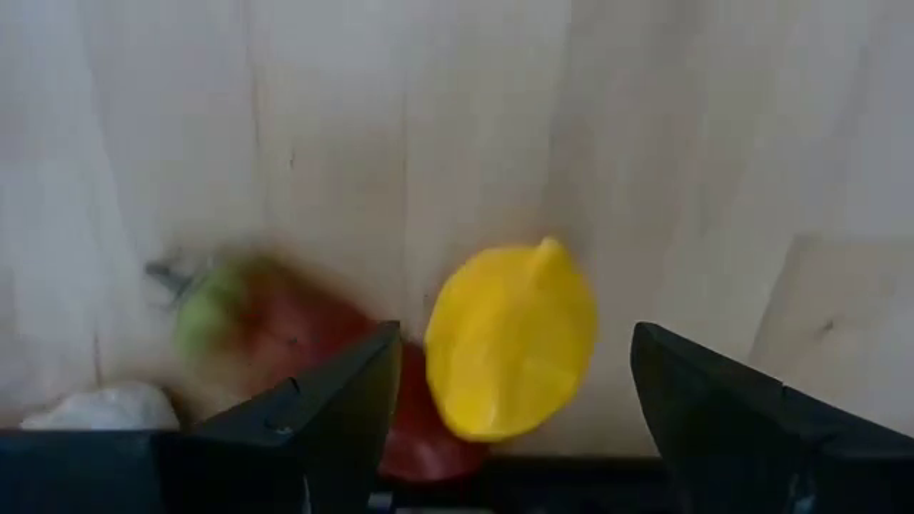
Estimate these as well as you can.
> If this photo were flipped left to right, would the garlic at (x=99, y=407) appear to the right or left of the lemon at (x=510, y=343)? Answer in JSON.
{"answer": "right"}
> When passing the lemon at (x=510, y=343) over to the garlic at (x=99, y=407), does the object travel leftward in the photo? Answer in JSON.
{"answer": "yes"}
